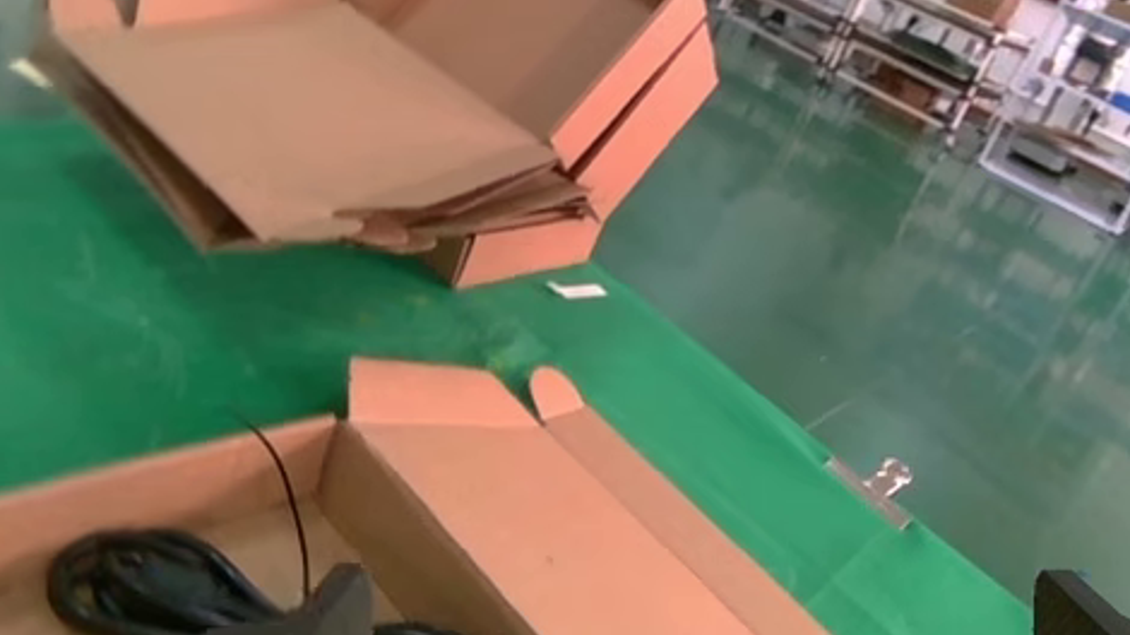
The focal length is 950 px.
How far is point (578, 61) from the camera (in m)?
0.768
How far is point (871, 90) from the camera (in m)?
5.814
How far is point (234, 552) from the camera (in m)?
0.456
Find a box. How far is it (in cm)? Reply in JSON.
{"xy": [506, 58], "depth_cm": 78.2}
